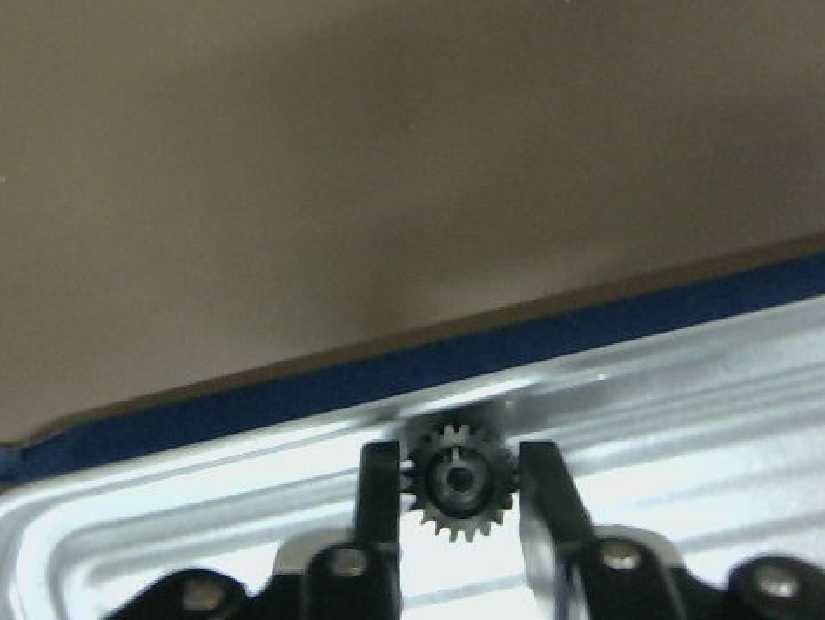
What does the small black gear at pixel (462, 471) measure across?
1.8 centimetres
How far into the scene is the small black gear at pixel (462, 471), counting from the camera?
15.5 centimetres
